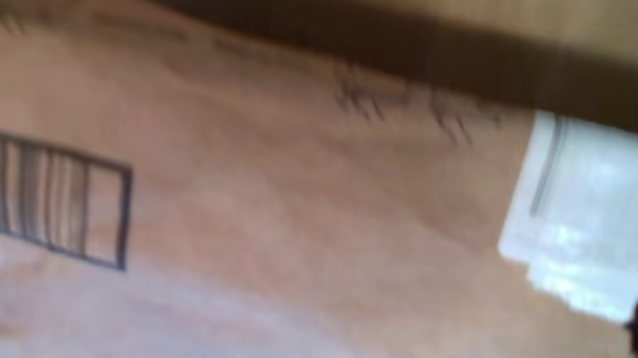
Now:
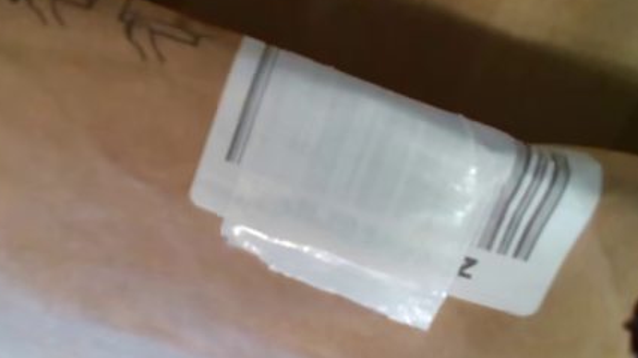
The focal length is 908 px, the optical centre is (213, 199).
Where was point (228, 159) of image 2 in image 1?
[531, 215]
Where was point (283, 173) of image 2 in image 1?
[582, 222]
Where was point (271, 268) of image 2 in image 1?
[573, 306]
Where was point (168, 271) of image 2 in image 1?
[473, 317]
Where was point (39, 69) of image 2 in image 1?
[365, 156]
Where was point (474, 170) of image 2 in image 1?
out of view
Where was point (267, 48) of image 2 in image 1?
[557, 118]
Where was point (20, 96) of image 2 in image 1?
[348, 180]
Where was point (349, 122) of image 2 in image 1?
out of view
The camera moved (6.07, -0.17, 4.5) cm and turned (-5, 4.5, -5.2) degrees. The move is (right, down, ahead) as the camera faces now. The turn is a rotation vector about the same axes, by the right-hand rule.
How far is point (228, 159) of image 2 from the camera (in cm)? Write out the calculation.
In image 1: (531, 215)
Lens distortion: small
Corrected for the turn = (531, 215) rotated by (5, -4.5, 5.2) degrees = (454, 161)
Disparity in x = 454 − 228 = 226 px
Pixels from centre = 454 − 213 = 241 px
Depth = (focal length × move right − pixels from centre × move ahead) ÷ disparity = (908 × 6.07 − 241 × 4.5) ÷ 226 = (5511.56 − 1084.5) ÷ 226 = 4427.06 ÷ 226 = 19.6 cm
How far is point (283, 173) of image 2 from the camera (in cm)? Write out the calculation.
In image 1: (582, 222)
Lens distortion: small
Corrected for the turn = (582, 222) rotated by (5, -4.5, 5.2) degrees = (501, 173)
Disparity in x = 501 − 283 = 218 px
Pixels from centre = 501 − 213 = 288 px
Depth = (focal length × move right − pixels from centre × move ahead) ÷ disparity = (908 × 6.07 − 288 × 4.5) ÷ 218 = (5511.56 − 1296) ÷ 218 = 4215.56 ÷ 218 = 19.3 cm
